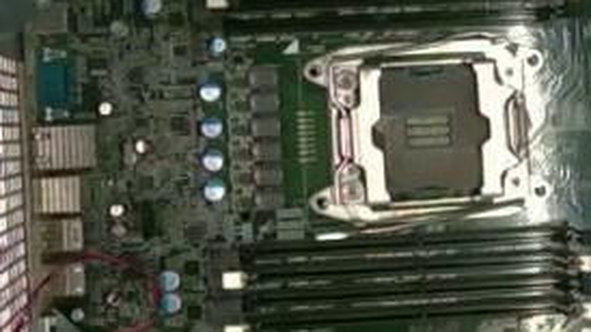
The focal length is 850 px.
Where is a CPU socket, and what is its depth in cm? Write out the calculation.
Pixel: (425, 117)
Opposite edges: (331, 133), (527, 124)
Span in pixels = sqrt((527 - 331)^2 + (133 - 124)^2) = 196 px
Actual span ≈ 8.3 cm
Distance = focal length * actual span / span in pixels = 850 * 8.3 / 196 = 36.0 cm
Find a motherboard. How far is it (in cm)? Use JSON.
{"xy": [346, 156], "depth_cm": 35.4}
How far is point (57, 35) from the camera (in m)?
0.35
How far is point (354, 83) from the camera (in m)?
0.36
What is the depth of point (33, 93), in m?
0.34
